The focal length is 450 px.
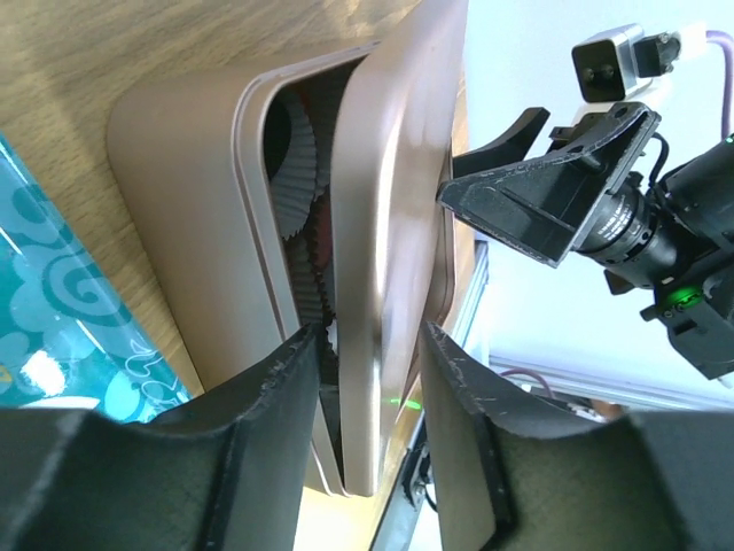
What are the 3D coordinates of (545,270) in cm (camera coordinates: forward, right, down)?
(72.5, 28.3, -1.4)

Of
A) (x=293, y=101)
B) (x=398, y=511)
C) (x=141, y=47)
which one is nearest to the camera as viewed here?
(x=141, y=47)

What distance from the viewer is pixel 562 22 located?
493mm

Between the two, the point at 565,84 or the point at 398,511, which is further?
the point at 565,84

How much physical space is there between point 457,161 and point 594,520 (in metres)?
0.310

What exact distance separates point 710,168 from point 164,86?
31.7 centimetres

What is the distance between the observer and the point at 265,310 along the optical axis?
14.5 cm

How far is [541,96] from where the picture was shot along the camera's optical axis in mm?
550

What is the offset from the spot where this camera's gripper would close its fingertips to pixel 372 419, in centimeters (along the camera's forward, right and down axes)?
(0.9, 0.2, 3.2)

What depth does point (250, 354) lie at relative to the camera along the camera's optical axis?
0.162 metres

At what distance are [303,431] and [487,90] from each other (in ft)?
1.825

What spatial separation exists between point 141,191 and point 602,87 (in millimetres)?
296

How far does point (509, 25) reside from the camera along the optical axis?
1.679 ft

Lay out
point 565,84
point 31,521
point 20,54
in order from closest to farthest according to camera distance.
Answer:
point 31,521 → point 20,54 → point 565,84

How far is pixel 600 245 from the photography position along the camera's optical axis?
0.302 m

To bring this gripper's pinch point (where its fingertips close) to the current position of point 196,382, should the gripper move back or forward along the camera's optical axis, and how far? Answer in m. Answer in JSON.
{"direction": "forward", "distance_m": 0.037}

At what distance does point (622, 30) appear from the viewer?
277 mm

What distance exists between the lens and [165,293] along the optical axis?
163 millimetres

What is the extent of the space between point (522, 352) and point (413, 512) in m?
0.460

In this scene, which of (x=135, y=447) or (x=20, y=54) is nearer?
(x=135, y=447)

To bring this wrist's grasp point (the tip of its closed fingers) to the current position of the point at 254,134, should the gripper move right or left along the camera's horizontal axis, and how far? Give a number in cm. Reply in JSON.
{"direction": "left", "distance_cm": 2.8}

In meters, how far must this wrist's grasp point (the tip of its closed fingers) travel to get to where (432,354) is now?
0.041

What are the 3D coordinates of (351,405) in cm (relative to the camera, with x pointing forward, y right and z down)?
(15.4, -0.7, 4.4)

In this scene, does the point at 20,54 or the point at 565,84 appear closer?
the point at 20,54

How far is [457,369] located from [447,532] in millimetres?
33

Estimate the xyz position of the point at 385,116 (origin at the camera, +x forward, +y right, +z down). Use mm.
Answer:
(117, 4, -42)

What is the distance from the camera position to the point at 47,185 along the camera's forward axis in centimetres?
12.5
